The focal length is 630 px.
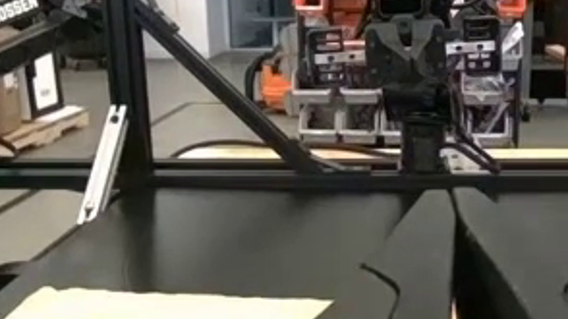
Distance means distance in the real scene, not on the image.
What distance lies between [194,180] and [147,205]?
7.1cm

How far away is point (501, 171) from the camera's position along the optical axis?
715 mm

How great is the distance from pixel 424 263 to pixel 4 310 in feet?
1.665

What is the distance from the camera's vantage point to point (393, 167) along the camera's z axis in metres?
0.780

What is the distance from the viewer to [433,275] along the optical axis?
0.233 ft

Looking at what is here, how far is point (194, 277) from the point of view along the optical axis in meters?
0.547

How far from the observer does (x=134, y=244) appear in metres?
0.621

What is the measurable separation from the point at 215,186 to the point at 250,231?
14.1 cm

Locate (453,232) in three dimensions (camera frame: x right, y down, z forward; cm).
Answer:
(2.3, 1.0, 8.3)

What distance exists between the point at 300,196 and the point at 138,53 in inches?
9.69

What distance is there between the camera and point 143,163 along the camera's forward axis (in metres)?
0.774

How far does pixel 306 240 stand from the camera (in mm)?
603

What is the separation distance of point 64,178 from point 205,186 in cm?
17.2

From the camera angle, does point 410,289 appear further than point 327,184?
No

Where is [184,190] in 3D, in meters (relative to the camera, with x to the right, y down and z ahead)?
(-0.111, 0.034, 0.759)

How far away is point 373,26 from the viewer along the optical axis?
0.559 metres

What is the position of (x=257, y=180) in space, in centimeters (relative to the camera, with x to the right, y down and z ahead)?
(-2.7, 2.4, 74.9)

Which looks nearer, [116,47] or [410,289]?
[410,289]

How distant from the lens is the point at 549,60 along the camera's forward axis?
2.607 metres

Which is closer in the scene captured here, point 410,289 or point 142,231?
point 410,289
